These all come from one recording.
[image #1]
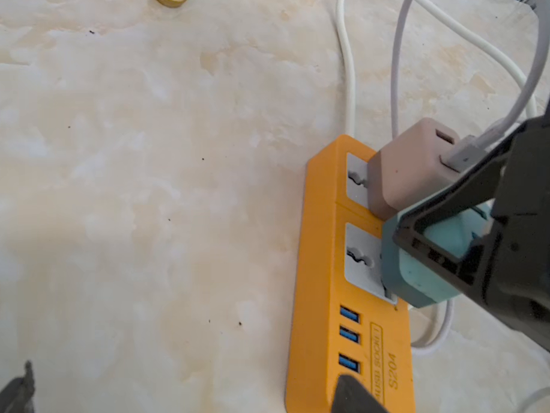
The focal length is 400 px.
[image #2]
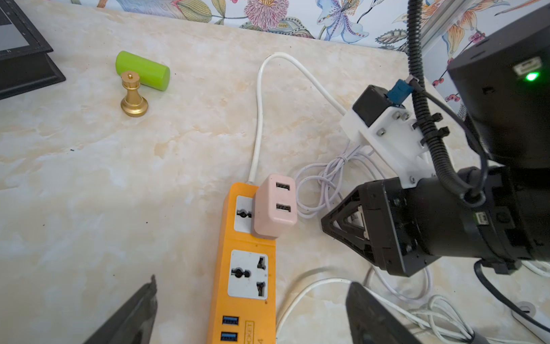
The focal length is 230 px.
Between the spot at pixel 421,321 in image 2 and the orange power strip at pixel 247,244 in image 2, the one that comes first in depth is the orange power strip at pixel 247,244 in image 2.
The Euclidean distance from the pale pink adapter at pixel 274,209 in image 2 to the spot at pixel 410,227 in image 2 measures ten centimetres.
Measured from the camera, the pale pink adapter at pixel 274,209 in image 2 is eighteen centimetres away.
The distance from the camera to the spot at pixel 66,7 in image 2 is thirty centimetres.
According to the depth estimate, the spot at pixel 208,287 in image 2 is twenty centimetres from the camera.
